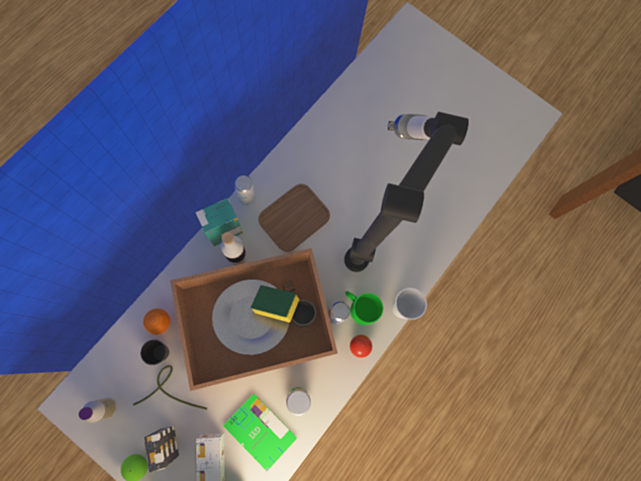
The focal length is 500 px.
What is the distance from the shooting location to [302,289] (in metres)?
1.501

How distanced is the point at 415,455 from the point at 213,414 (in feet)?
3.559

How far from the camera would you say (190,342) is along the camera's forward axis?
139.7 centimetres

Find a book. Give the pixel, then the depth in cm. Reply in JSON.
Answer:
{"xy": [260, 432], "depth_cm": 139.5}

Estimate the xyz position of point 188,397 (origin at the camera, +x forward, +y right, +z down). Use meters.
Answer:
(1.414, -0.373, 0.443)

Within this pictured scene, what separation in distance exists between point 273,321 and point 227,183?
2.502ft

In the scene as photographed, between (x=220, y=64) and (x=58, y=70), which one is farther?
(x=58, y=70)

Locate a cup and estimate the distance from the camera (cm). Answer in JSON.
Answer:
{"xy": [409, 304], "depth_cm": 150.9}

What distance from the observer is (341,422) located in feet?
6.989

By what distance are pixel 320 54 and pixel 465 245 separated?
1.101 meters

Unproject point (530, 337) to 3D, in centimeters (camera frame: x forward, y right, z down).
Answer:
(226.4, 94.9, 43.7)

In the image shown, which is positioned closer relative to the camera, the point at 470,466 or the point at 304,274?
the point at 304,274

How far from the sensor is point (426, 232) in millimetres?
1569

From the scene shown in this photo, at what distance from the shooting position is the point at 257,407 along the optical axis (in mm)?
1410

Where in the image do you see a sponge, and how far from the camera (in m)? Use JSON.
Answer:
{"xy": [275, 303], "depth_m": 1.342}

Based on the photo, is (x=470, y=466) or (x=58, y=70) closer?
(x=470, y=466)

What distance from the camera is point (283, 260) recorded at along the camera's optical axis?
1.425 meters

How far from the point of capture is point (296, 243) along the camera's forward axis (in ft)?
5.029

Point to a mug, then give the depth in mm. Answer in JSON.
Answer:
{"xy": [365, 308], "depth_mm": 1498}

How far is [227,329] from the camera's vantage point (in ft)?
4.466

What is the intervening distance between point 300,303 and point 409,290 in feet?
1.034
